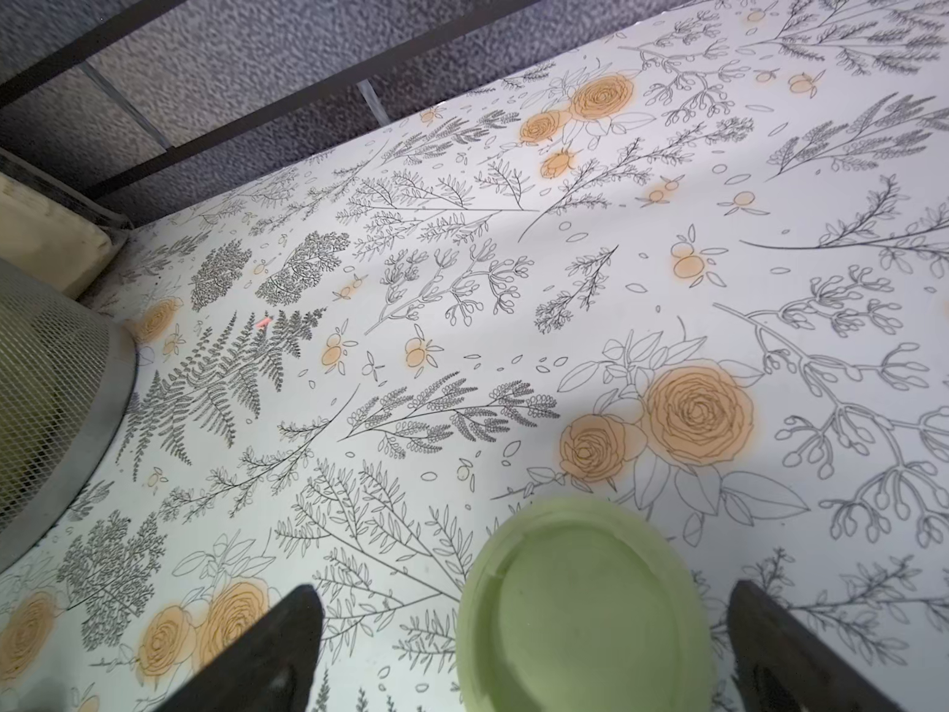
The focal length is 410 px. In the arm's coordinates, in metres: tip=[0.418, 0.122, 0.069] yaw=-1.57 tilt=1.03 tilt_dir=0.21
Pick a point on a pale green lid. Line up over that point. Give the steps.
Pale green lid: at (584, 627)
Where the gripper would land: (571, 614)
Gap right in the picture ≈ 0.004 m
Gap up in the picture ≈ -0.003 m
Picture right, in the arm's axes = (cos(yaw), sin(yaw)) = (cos(-1.57), sin(-1.57)) = (0.001, -1.000)
Picture up, in the arm's axes = (-sin(yaw), cos(yaw)) = (1.000, 0.001)
Move = gap right × picture right + gap up × picture up = 0.004 × (0.001, -1.000) + (-0.003) × (1.000, 0.001) = (-0.003, -0.004) m
New position = tip + move = (0.418, 0.122) + (-0.003, -0.004) = (0.415, 0.118) m
Length of the move = √((-0.003)² + (-0.004)²) = 0.005 m
Lined up already (within 0.02 m)? 0.005 < 0.02, so yes
